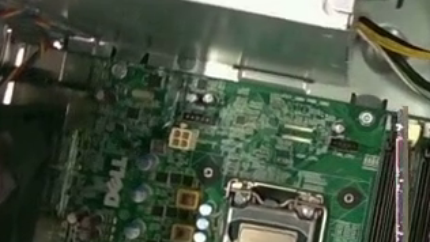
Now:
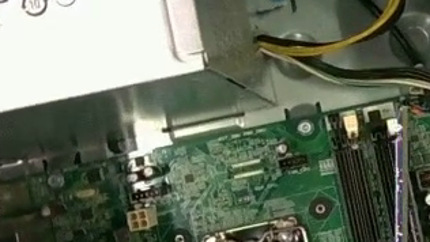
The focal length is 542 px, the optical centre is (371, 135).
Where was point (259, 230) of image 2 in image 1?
[284, 194]
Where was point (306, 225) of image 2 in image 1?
[330, 208]
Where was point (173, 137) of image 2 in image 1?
[240, 76]
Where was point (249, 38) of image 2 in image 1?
[356, 16]
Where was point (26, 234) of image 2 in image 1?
[73, 109]
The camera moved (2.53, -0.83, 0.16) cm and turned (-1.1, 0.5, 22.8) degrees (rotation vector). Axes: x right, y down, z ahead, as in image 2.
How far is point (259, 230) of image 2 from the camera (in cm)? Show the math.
In image 1: (284, 194)
Lens distortion: small
With the camera's turn undone = (284, 194) rotated by (1.1, -0.5, -22.8) degrees = (307, 214)
Shift in x = 307 − 259 = 48 px
Pixels from centre = 307 − 371 = -64 px
Depth = (focal length × move right − pixels from centre × move ahead) / shift = (542 × 2.53 − (-64) × 0.16) / 48 = (1371.26 − (-10.24)) / 48 = 1381.5 / 48 = 28.8 cm
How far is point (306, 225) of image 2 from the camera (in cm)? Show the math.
In image 1: (330, 208)
Lens distortion: small
With the camera's turn undone = (330, 208) rotated by (1.1, -0.5, -22.8) degrees = (355, 209)
Shift in x = 355 − 306 = 49 px
Pixels from centre = 355 − 371 = -16 px
Depth = (focal length × move right − pixels from centre × move ahead) / shift = (542 × 2.53 − (-16) × 0.16) / 49 = (1371.26 − (-2.56)) / 49 = 1373.82 / 49 = 28.0 cm
